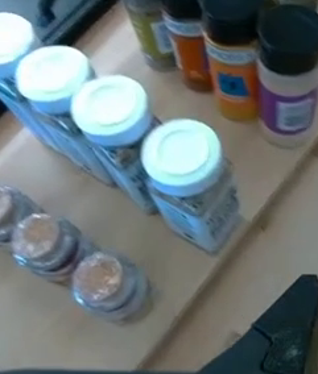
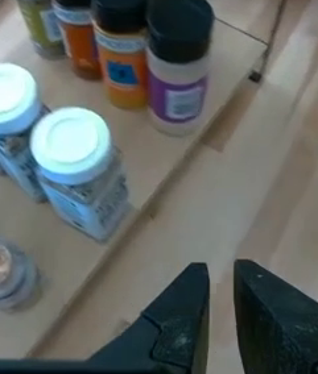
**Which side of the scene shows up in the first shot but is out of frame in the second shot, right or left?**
left

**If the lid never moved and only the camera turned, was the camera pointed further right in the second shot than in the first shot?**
yes

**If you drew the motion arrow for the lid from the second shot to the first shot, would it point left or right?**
right

